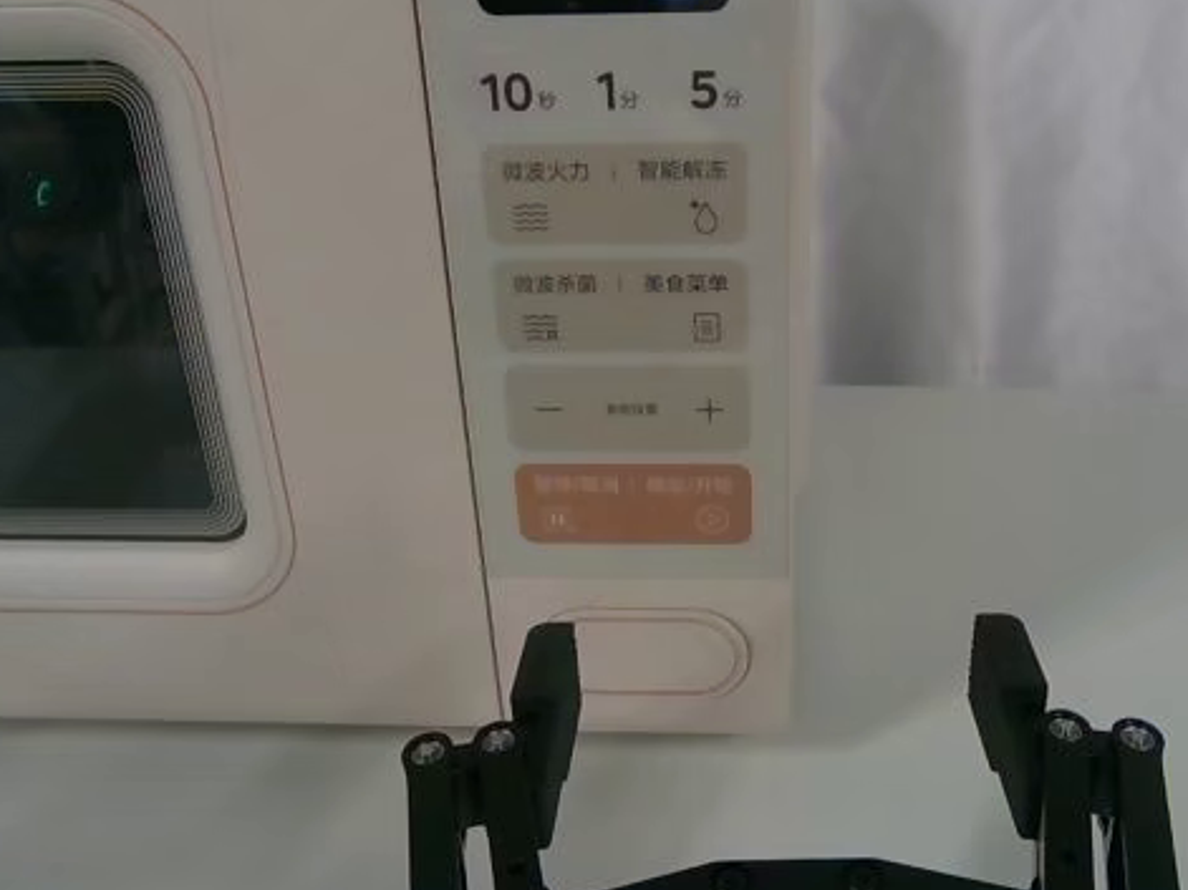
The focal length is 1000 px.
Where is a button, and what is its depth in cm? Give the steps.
Location: (563, 407)
Edge pixels: (508, 408), (747, 408)
Size in the image = 747 − 508 = 239 px
Actual size ≈ 5.7 cm
Distance from the camera = focal length × actual size ÷ size in the image = 1000 × 5.7 ÷ 239 = 23.8 cm
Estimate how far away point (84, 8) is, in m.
0.208
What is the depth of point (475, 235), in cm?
22.3
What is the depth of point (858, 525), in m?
0.393
